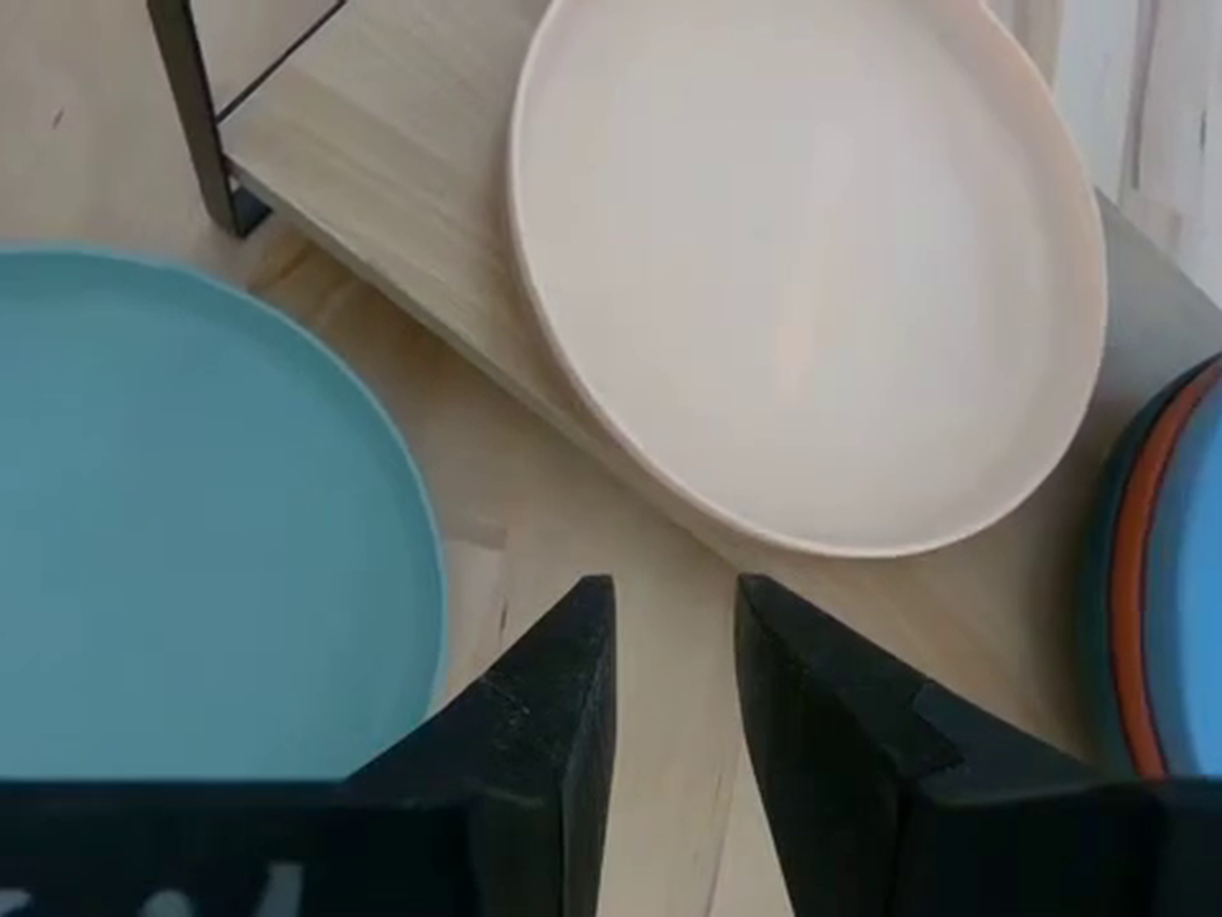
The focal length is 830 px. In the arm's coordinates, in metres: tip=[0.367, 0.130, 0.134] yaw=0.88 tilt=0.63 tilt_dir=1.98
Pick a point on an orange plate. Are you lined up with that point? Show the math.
Orange plate: at (1139, 551)
Spot straight below the gripper: (491, 615)
Offset right in the image: about 0.165 m
Offset up in the image: about 0.016 m
Image right, in the arm's axes = (cos(yaw), sin(yaw)) = (cos(0.88), sin(0.88)) = (0.637, 0.771)
Image up, in the arm's axes = (-sin(yaw), cos(yaw)) = (-0.771, 0.637)
Move = offset right * image right + offset up * image up = 0.165 * (0.637, 0.771) + 0.016 * (-0.771, 0.637) = (0.093, 0.137) m
Target = tip + move = (0.367, 0.130) + (0.093, 0.137) = (0.460, 0.267) m
Distance to move = sqrt(0.093^2 + 0.137^2) = 0.166 m
Lined up (within 0.02 m)? 0.166 >= 0.02, so no
